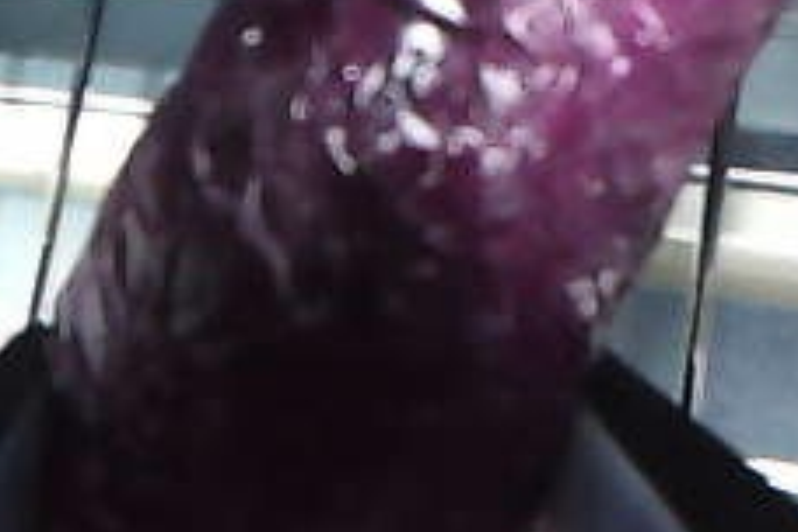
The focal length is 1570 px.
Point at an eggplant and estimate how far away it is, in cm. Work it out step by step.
Location: (442, 106)
Opposite edges: (170, 91), (601, 317)
Span in the image = sqrt((601 - 170)**2 + (317 - 91)**2) = 487 px
Physical span ~ 3.4 cm
Depth = focal length * physical span / span in the image = 1570 * 3.4 / 487 = 11.0 cm
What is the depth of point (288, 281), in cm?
10.3
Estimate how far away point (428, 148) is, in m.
0.10
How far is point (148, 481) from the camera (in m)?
0.11
